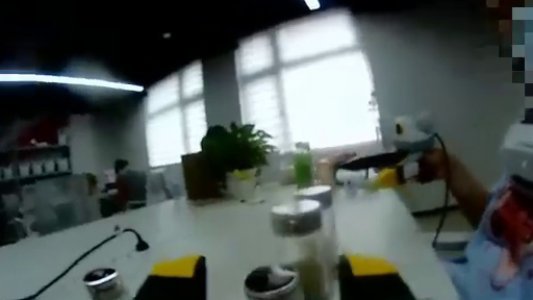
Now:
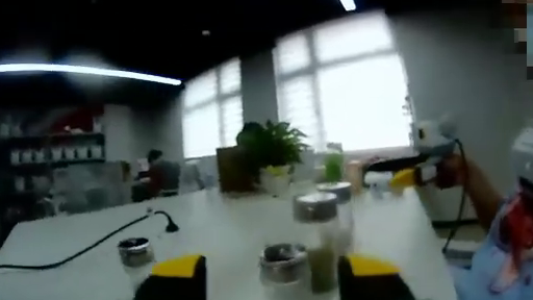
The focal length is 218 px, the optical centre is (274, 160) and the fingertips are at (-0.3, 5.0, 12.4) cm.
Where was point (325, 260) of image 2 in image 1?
[312, 275]
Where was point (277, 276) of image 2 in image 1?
out of view
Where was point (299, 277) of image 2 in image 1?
out of view
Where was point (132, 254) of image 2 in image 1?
[100, 290]
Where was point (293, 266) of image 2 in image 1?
[284, 295]
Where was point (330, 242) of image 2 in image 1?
[315, 254]
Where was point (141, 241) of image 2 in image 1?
[109, 272]
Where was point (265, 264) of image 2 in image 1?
[252, 294]
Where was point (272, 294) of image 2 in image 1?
out of view
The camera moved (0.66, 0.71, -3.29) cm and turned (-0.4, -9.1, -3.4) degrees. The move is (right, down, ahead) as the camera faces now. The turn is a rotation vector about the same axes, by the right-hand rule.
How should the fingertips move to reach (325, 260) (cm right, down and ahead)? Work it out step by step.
Same point in image 1: (312, 275)
Lens distortion: too large to triangulate
Depth by eye ~ 23.7 cm
Right of the camera ~ 6.1 cm
Down from the camera ~ 12.0 cm
Offset = (right, down, depth) - fingertips = (6.1, 12.0, 23.7) - (-0.3, 5.0, 12.4) = (6.4, 7.0, 11.3) cm
Is that point where the fingertips would close? no
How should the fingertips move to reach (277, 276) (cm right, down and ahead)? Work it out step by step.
Same point in image 1: out of view, so can't triangulate
Depth by eye ~ 16.7 cm
Right of the camera ~ 0.2 cm
Down from the camera ~ 9.9 cm
Offset = (right, down, depth) - fingertips = (0.2, 9.9, 16.7) - (-0.3, 5.0, 12.4) = (0.5, 4.9, 4.3) cm
Is that point where the fingertips would close? no
